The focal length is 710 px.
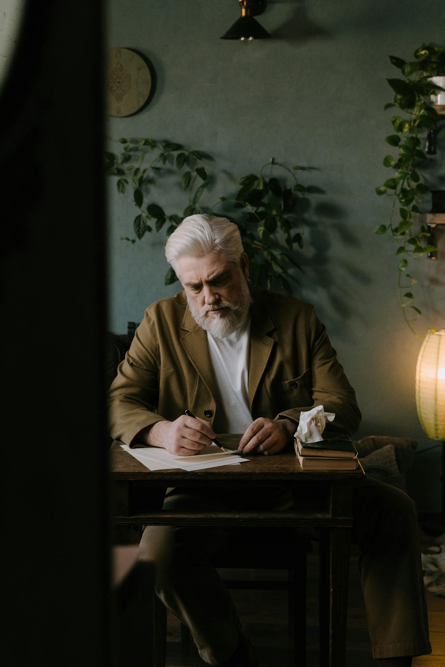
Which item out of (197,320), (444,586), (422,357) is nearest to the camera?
(197,320)

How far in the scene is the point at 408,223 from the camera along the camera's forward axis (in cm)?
354

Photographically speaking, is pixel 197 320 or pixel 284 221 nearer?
pixel 197 320

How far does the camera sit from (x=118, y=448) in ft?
6.60

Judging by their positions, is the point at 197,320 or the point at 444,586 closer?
the point at 197,320

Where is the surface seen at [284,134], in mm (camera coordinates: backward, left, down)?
(-3786, -328, -1061)

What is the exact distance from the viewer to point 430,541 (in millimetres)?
3504

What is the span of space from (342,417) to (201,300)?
1.88 ft

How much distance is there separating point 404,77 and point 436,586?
8.08 feet

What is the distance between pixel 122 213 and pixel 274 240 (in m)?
0.86

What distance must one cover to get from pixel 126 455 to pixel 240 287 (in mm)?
694

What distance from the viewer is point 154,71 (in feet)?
12.6

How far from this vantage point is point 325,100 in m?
3.74

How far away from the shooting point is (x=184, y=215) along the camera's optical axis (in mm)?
3822

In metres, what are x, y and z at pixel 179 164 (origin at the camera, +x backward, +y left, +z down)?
(-3.80, 0.23, -0.91)

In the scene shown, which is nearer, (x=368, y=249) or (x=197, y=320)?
(x=197, y=320)

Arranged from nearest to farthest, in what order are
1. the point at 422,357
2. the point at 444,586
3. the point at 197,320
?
the point at 197,320, the point at 444,586, the point at 422,357

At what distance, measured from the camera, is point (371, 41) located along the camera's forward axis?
367 cm

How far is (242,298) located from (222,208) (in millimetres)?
1684

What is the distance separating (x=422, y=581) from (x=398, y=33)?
2.83m

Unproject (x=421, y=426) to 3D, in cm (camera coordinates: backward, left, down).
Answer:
(-385, -108, 50)

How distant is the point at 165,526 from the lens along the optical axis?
1.88 meters

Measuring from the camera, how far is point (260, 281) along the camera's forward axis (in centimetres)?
357
